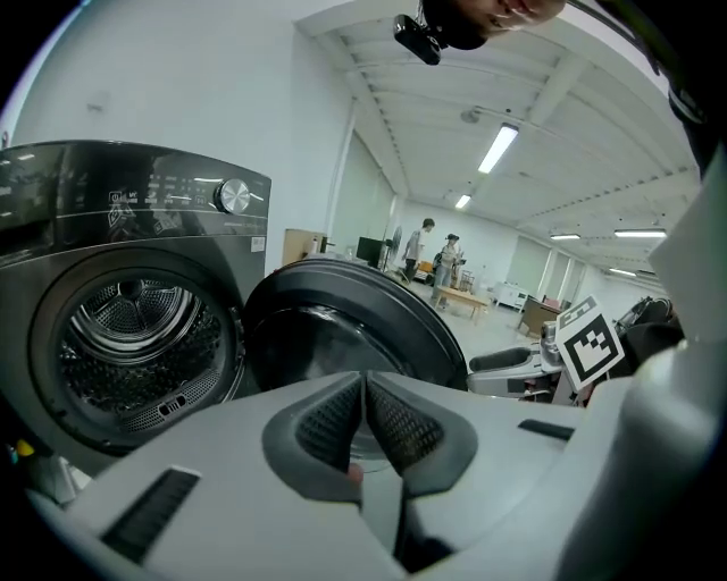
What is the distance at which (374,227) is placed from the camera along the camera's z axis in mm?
4051

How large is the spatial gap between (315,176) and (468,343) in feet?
9.927

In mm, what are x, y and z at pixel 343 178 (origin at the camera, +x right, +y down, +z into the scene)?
(-284, -1560, 2219)

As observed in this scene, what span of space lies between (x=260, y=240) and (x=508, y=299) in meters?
6.597

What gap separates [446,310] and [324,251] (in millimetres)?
3036

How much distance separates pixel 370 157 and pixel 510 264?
535.1 cm

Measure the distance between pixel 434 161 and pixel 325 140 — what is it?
273.4 centimetres

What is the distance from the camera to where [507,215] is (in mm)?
4199

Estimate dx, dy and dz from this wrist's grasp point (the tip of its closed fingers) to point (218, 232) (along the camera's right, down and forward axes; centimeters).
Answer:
(-28.4, -15.8, 15.2)

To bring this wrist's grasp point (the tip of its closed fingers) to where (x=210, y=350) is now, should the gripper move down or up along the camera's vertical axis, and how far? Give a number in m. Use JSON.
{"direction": "down", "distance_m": 0.131}

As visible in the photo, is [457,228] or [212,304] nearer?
[212,304]

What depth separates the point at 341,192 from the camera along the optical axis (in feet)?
7.550

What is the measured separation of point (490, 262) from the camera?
4.837 m

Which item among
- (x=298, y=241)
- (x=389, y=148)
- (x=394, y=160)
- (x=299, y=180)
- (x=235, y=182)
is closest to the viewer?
(x=235, y=182)

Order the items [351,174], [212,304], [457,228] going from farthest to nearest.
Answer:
[457,228] → [351,174] → [212,304]

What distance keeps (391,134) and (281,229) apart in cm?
275.4

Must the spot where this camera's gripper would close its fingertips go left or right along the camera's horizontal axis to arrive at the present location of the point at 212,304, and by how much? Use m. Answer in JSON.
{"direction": "left", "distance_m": 0.336}

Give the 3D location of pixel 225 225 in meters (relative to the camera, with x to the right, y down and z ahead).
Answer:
(-0.269, -0.121, 0.271)

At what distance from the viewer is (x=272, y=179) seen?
1080mm

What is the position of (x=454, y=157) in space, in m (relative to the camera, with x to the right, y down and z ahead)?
(1.755, -2.491, 2.584)

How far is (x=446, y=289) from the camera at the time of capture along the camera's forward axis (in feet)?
11.208

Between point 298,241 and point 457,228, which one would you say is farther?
point 457,228

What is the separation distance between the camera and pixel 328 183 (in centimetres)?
173.0

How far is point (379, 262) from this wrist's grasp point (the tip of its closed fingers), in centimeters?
293.2

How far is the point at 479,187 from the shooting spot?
320.1cm

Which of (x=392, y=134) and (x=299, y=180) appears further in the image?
(x=392, y=134)

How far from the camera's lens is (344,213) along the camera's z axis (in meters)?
2.589
